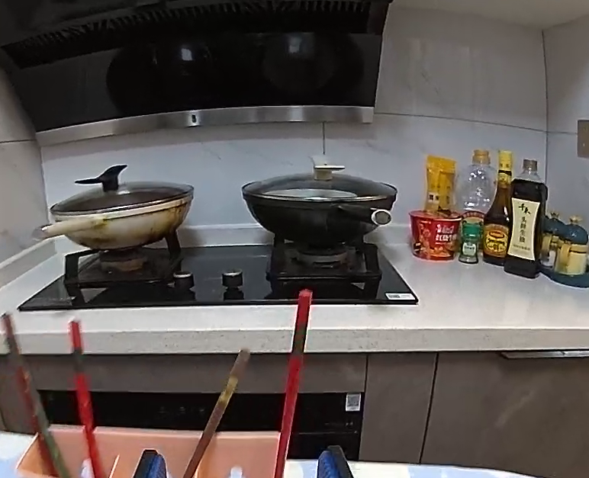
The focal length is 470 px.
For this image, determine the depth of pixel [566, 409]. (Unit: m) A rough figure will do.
0.77m
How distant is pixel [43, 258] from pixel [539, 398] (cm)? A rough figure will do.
126cm
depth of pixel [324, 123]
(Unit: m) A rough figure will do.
1.24m
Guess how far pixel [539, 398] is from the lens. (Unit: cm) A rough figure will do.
76cm
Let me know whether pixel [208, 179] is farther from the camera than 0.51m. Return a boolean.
True
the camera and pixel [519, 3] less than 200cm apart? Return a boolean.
True
